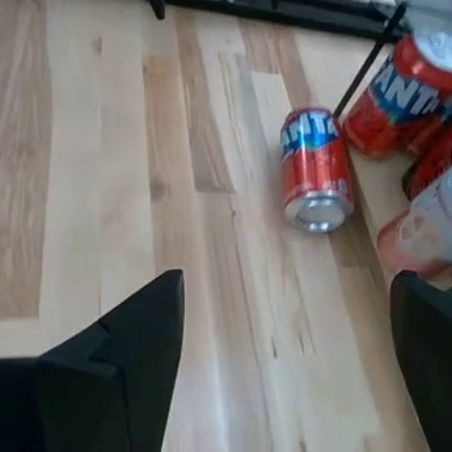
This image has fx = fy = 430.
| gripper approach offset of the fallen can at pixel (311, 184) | 27.6 cm |
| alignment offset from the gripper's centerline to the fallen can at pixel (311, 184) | right 4.1 cm, down 5.0 cm |
